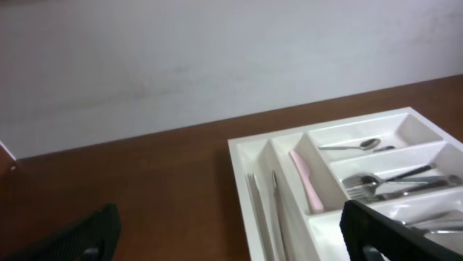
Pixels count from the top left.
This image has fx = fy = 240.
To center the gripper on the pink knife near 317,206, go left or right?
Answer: right
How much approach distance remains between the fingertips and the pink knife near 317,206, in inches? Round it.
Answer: 10 in
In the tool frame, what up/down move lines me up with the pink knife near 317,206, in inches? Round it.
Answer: 9 in down
